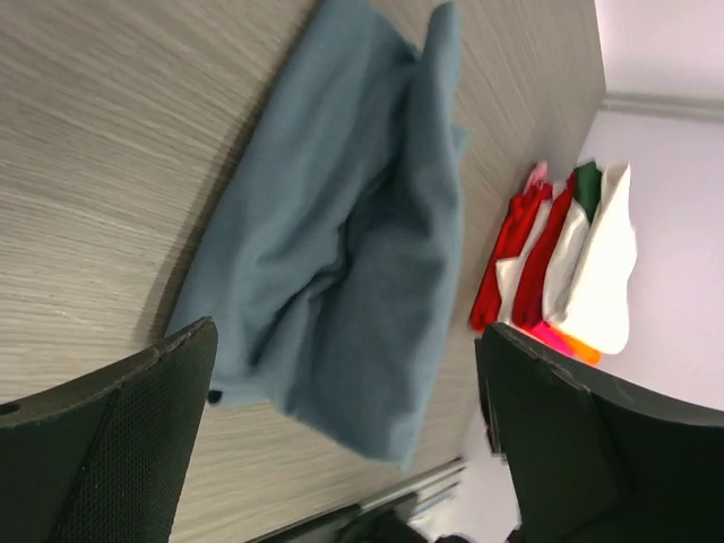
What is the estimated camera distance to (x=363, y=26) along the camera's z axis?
27.7 centimetres

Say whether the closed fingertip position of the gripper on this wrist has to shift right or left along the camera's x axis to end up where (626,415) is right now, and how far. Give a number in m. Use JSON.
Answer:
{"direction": "right", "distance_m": 0.046}

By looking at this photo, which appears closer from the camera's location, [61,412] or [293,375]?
[61,412]

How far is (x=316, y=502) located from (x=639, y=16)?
2.462 feet

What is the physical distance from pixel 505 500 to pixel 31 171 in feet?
2.775

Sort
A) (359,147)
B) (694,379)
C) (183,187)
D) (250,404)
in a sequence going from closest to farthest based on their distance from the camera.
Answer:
(183,187) < (359,147) < (250,404) < (694,379)

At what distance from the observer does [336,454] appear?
43.8 centimetres

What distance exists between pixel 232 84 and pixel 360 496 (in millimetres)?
460

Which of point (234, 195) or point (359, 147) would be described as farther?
point (359, 147)

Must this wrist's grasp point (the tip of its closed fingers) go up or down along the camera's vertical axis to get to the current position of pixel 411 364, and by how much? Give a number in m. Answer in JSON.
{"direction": "down", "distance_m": 0.029}

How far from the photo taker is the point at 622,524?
0.075m

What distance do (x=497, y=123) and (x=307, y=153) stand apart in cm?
29.8

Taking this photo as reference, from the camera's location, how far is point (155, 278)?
0.229 m

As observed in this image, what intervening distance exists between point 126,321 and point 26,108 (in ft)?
0.344

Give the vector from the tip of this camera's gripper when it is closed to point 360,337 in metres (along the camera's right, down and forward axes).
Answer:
(0.002, 0.018, 0.104)

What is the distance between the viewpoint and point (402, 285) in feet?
0.803

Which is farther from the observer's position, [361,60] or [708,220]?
[708,220]

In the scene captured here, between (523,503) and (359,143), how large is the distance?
0.217 meters

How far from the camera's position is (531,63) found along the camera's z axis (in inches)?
19.76

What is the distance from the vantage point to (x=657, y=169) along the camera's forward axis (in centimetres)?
75.4

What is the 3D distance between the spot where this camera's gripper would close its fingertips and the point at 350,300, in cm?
11.3

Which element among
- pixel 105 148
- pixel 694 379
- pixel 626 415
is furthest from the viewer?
pixel 694 379

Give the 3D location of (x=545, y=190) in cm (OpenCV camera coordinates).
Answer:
(24.1, -11.0, 58.4)

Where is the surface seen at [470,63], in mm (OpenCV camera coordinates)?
(96, -190, 398)

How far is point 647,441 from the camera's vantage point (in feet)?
0.217

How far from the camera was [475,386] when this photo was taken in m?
0.732

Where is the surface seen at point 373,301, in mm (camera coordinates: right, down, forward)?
(6, 16, 252)
